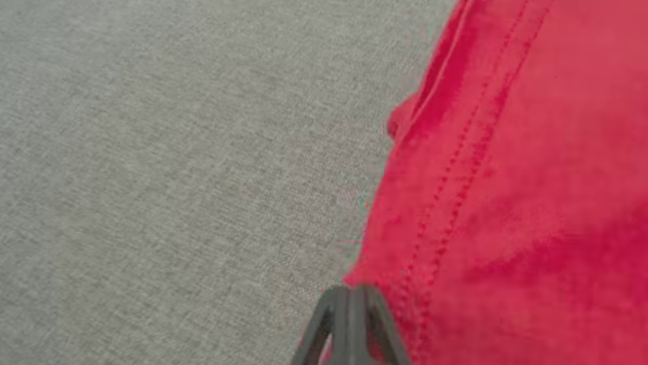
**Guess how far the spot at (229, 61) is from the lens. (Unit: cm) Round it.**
around 19 cm

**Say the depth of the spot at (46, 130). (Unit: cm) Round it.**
around 19 cm

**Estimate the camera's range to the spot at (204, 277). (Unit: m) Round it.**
around 0.13 m

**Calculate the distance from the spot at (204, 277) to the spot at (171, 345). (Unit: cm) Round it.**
around 2 cm

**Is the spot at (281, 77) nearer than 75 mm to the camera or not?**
no

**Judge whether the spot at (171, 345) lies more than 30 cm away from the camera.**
no

